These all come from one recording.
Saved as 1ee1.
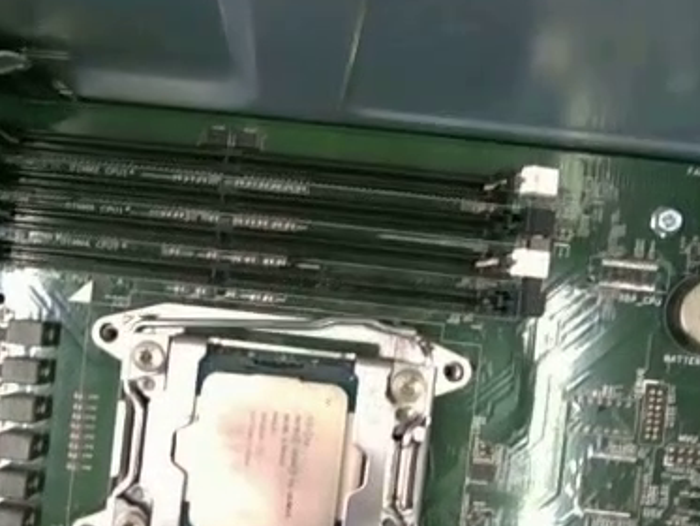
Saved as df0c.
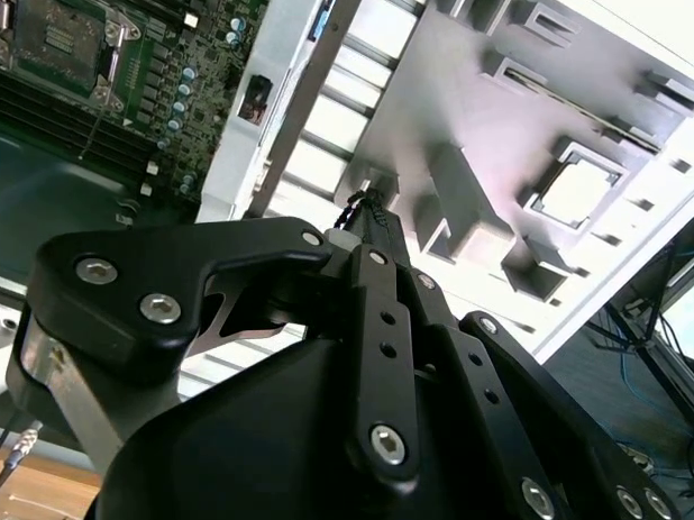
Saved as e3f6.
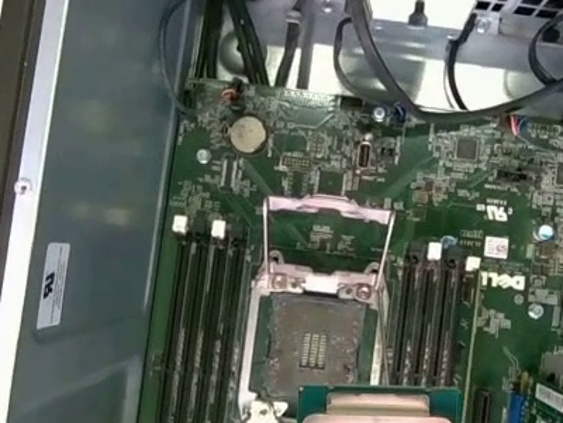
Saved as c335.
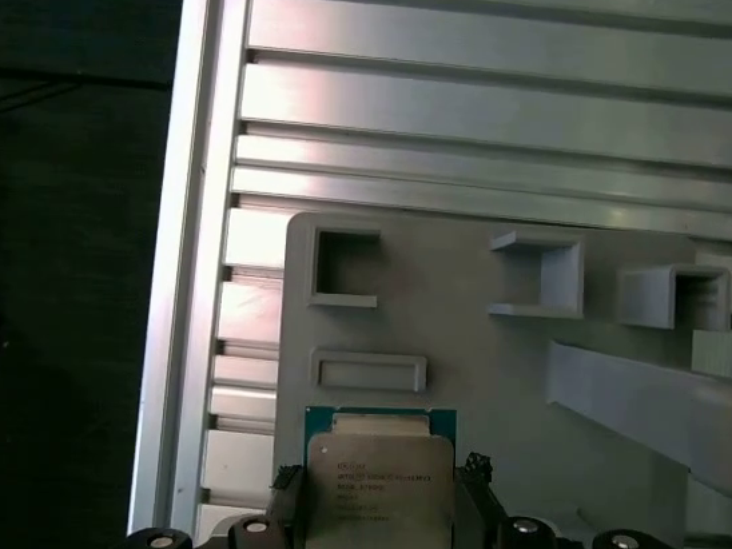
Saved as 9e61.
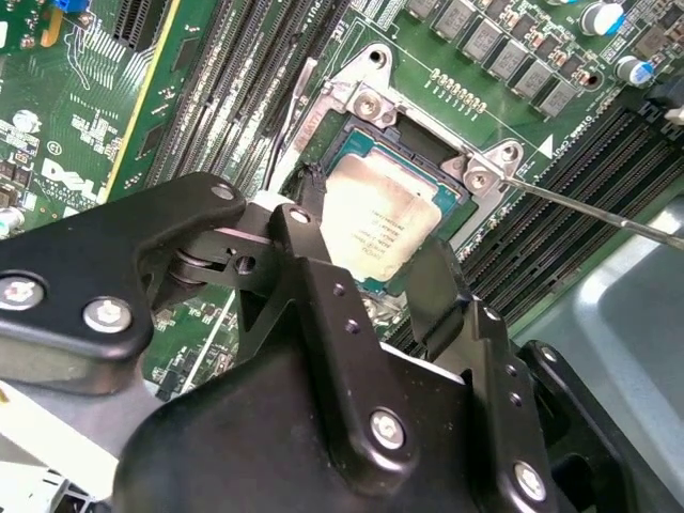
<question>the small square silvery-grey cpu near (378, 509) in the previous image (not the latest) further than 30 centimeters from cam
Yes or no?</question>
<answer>No</answer>
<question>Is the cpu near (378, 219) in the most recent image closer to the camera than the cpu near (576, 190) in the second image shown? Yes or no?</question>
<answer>Yes</answer>
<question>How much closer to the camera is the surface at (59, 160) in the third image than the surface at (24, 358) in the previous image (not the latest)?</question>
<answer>89.8 centimeters</answer>
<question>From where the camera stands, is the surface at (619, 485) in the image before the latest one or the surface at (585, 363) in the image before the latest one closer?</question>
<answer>The surface at (585, 363) in the image before the latest one</answer>
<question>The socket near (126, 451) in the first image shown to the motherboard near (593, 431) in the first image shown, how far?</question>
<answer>12.7 centimeters</answer>
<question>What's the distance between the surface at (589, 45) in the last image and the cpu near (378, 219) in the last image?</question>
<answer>8.5 centimeters</answer>
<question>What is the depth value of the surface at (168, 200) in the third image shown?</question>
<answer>32.0 centimeters</answer>
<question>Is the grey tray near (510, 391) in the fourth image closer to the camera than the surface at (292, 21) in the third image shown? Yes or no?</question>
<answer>Yes</answer>
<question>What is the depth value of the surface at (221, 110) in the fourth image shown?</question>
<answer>28.5 centimeters</answer>
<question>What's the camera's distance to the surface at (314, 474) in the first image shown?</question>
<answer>19.2 centimeters</answer>
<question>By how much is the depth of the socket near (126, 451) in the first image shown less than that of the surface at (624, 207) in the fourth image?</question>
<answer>10.1 centimeters</answer>
